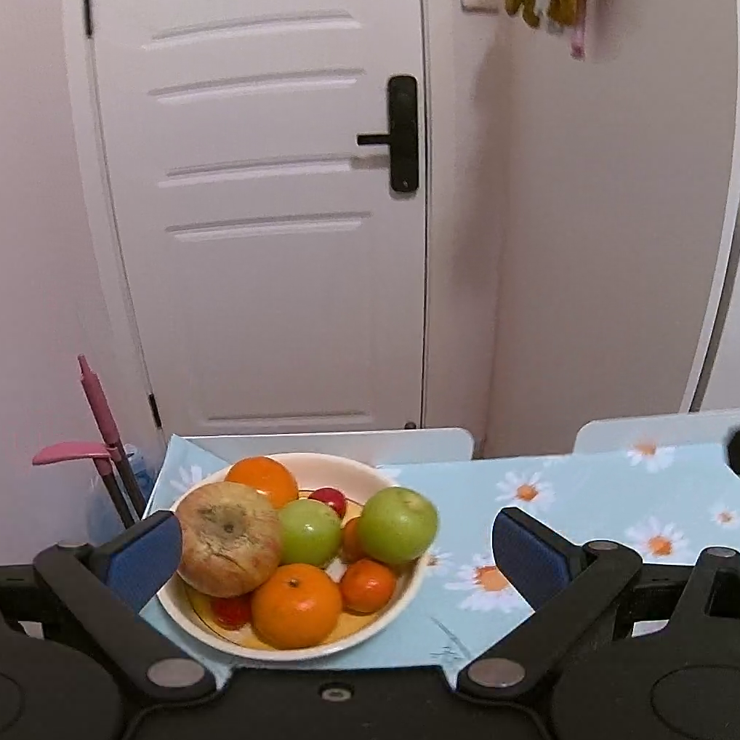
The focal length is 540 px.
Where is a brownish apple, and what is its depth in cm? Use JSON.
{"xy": [228, 549], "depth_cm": 29.9}
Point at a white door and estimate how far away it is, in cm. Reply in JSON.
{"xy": [264, 182], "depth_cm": 118.1}
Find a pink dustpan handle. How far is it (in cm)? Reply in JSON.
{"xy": [97, 414], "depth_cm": 57.6}
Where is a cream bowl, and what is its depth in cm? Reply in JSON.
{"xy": [403, 594], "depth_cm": 32.9}
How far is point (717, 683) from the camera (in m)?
0.049
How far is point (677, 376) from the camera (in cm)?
55.6
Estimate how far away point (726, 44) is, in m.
0.347
